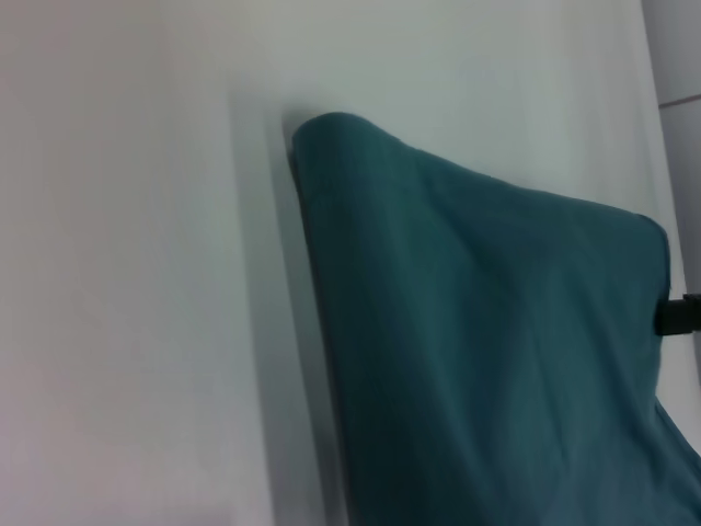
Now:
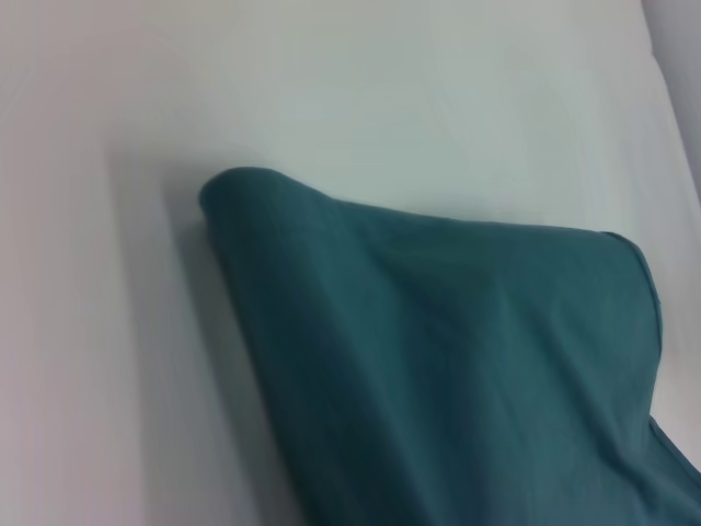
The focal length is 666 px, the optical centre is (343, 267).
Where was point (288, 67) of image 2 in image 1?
out of view
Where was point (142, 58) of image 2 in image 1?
out of view
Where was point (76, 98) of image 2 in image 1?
out of view
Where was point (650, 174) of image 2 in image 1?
[604, 51]
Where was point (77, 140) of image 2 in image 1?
out of view
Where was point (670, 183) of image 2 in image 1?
[627, 64]
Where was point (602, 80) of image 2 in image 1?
out of view
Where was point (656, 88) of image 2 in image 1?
out of view
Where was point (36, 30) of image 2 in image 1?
out of view
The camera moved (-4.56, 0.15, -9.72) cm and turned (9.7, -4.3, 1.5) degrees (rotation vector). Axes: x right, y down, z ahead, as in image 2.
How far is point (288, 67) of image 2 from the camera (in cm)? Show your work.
Match in image 1: out of view, so can't triangulate
Depth by eye ≈ 26.7 cm
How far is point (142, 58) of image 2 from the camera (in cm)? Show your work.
Match in image 1: out of view, so can't triangulate
Depth by eye ≈ 21.2 cm
